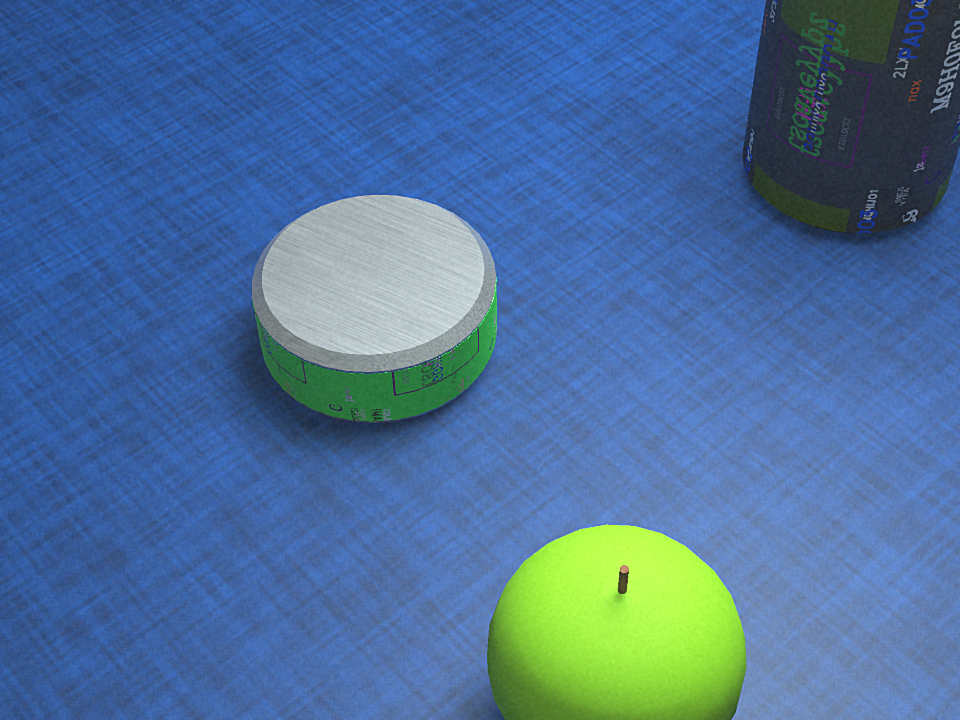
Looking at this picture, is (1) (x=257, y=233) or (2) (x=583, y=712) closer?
(2) (x=583, y=712)

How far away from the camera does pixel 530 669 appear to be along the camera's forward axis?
394mm

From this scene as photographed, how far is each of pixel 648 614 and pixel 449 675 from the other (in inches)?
3.44

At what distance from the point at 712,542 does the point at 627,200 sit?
0.532 feet

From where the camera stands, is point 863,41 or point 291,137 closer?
point 863,41

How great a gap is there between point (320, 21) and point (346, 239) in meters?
0.180

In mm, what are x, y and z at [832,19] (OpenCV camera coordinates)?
(118, -114, 504)

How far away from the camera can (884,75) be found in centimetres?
51.1

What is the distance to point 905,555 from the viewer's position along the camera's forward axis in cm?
48.0

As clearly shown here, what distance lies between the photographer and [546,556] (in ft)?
1.353

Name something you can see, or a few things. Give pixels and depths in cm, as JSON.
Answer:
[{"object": "can", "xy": [376, 308], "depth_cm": 50.6}]

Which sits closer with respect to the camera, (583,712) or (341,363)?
(583,712)

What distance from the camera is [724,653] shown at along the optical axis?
397mm

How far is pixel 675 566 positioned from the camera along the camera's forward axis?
40.4 centimetres

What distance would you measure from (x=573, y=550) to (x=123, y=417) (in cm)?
19.0

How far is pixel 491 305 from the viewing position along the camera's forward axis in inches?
20.23

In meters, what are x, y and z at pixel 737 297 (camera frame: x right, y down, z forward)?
(0.095, -0.023, 0.555)

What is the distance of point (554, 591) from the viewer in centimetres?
39.9
